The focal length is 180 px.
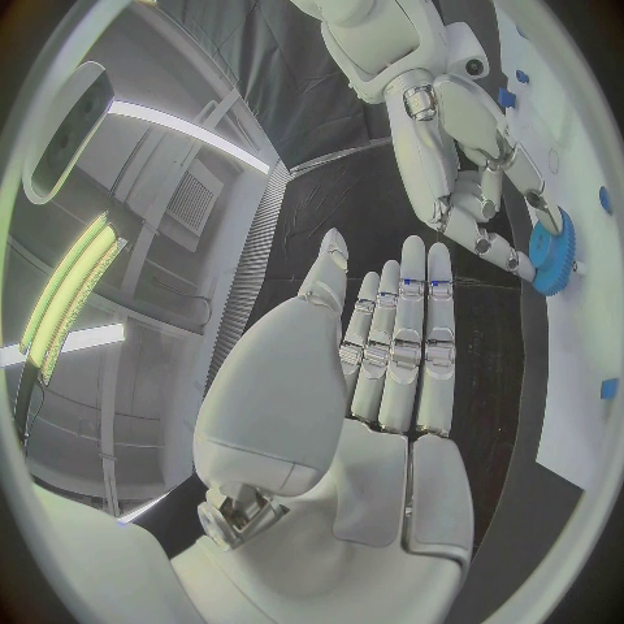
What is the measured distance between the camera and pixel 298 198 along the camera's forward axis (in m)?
1.194

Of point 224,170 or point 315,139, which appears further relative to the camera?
point 224,170

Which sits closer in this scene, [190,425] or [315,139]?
[315,139]

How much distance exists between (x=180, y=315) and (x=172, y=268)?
39.6 cm

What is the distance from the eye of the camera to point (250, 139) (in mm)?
1964

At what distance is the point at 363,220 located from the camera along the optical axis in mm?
844

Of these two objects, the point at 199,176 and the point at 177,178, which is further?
the point at 199,176

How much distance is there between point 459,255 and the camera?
0.547m

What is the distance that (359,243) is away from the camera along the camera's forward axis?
0.827 m

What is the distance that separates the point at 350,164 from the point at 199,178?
1.750 meters

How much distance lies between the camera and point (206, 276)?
167.0 cm

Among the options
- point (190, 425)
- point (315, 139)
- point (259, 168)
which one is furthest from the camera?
point (259, 168)

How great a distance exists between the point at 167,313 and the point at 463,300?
7.178ft

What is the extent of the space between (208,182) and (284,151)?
3.970 ft

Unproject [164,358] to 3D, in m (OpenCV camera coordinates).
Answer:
(-1.407, 0.316, 1.282)

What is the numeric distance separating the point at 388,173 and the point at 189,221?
1943 millimetres

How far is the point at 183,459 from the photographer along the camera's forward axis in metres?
1.153

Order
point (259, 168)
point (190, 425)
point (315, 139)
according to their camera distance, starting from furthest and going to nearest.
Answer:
point (259, 168) → point (190, 425) → point (315, 139)

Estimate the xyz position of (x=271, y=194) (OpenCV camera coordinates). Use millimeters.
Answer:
(-403, -901, 1455)

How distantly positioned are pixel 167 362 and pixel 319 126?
6.617 feet

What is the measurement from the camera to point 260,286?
1168 millimetres

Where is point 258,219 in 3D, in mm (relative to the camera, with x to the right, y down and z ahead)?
(-512, -703, 1456)

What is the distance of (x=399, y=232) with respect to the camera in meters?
0.720
